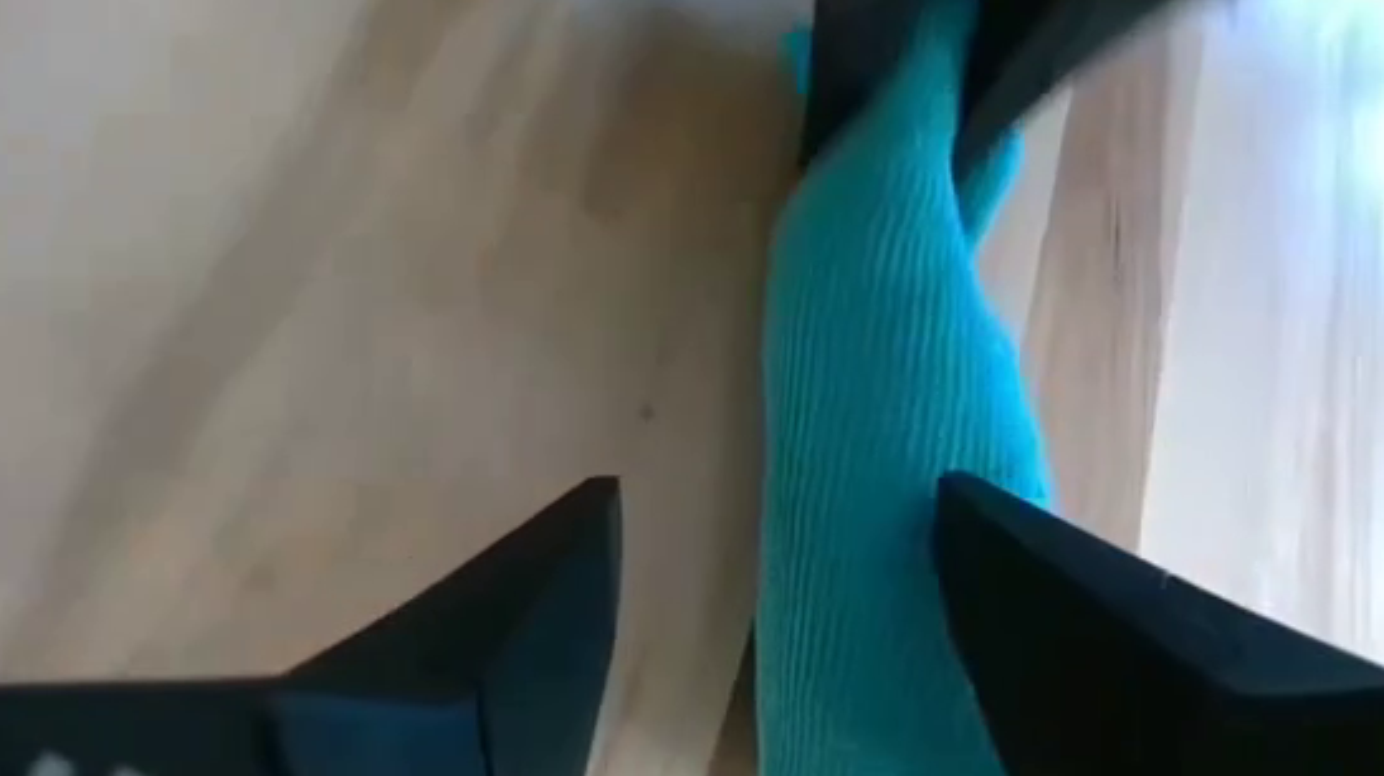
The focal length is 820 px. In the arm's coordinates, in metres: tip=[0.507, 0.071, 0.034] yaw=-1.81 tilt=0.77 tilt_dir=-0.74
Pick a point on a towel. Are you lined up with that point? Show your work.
Towel: pixel (874, 494)
Where the gripper would land, going straight down: (674, 533)
Gap right in the picture ≈ 0.014 m
Gap up in the picture ≈ 0.003 m
Picture right, in the arm's axes = (cos(yaw), sin(yaw)) = (cos(-1.81), sin(-1.81)) = (-0.237, -0.972)
Picture up, in the arm's axes = (-sin(yaw), cos(yaw)) = (0.972, -0.237)
Move = gap right × picture right + gap up × picture up = 0.014 × (-0.237, -0.972) + 0.003 × (0.972, -0.237) = (0.000, -0.014) m
Goal = tip + move = (0.507, 0.071) + (0.000, -0.014) = (0.507, 0.057) m
Distance to move = √(0.000² + (-0.014)²) = 0.014 m
Lined up (within 0.02 m)? 0.014 < 0.02, so yes
